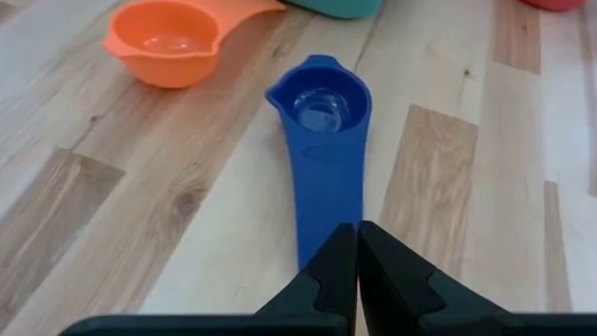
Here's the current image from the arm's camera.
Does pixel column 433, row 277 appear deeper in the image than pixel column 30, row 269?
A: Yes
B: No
B: No
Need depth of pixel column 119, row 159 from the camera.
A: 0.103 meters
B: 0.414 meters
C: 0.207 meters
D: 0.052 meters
C: 0.207 meters
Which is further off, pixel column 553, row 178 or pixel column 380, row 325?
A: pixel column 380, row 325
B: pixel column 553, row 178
B: pixel column 553, row 178
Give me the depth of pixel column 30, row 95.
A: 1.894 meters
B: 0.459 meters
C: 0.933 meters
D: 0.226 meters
D: 0.226 meters
